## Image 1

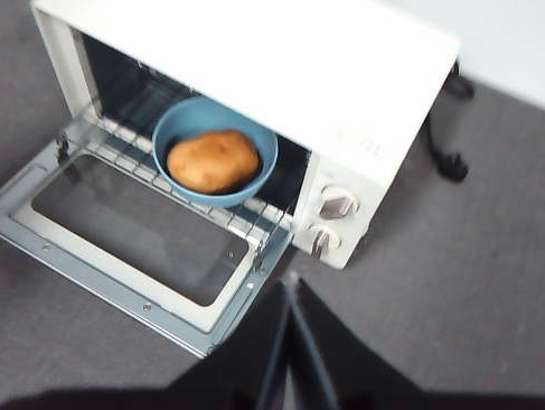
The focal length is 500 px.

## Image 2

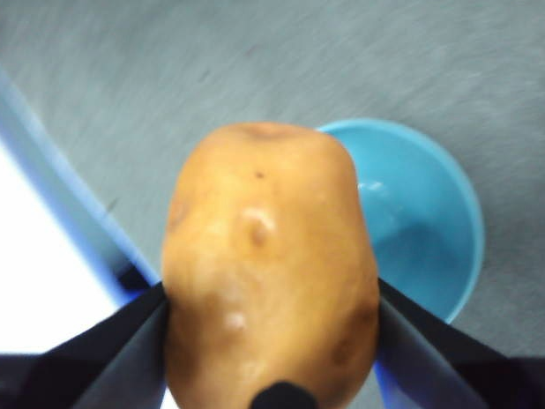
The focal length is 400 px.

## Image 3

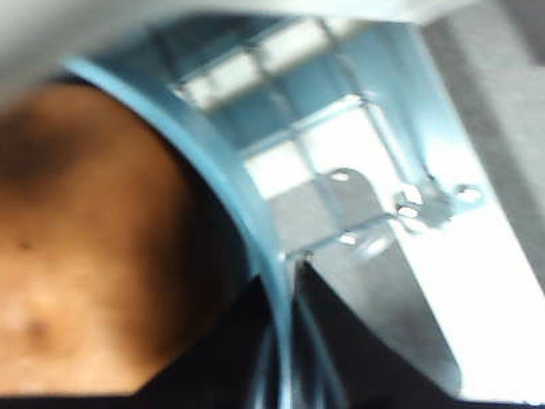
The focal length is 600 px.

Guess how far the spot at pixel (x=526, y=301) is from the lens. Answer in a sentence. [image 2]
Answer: That's 24.8 cm.
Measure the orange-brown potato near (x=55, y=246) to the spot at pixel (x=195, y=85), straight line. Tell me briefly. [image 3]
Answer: Looks like 11.2 cm.
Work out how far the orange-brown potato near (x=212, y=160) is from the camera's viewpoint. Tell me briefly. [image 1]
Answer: Roughly 47.2 cm from the viewpoint.
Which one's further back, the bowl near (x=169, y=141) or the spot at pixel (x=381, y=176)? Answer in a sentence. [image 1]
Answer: It's the bowl near (x=169, y=141).
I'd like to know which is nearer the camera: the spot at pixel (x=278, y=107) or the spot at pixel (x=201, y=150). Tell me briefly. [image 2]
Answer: Looks like the spot at pixel (x=201, y=150).
